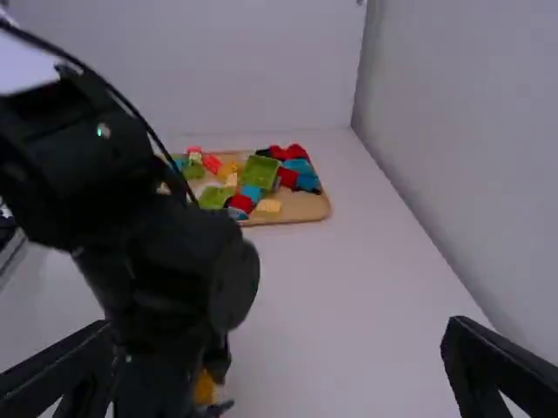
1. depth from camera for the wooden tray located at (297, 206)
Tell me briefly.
25.4 inches.
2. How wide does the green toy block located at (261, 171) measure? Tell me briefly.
About 2.5 inches, judging by the image.
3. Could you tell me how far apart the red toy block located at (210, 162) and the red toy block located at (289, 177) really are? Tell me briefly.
About 7.3 inches.
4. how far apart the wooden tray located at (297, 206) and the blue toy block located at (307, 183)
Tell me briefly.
I get 2.4 inches.
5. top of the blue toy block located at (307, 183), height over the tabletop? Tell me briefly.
It reaches 1.2 inches.
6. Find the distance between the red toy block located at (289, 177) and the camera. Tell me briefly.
Roughly 27.0 inches.
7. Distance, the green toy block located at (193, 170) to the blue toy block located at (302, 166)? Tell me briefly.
It's about 8.9 inches.
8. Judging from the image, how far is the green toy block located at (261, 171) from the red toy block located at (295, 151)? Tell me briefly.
Just about 5.3 inches.
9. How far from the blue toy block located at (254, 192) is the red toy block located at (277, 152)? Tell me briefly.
About 6.3 inches apart.
